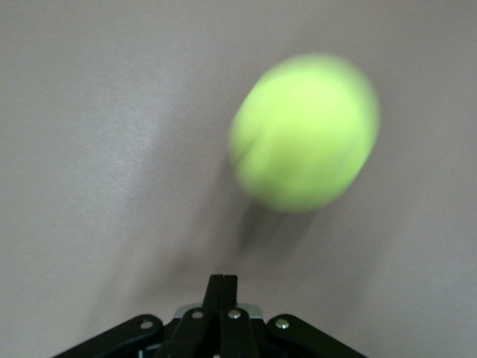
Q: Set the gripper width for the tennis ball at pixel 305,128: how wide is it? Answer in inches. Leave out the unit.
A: 3.5
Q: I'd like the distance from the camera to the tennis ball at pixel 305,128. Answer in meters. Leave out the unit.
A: 0.183
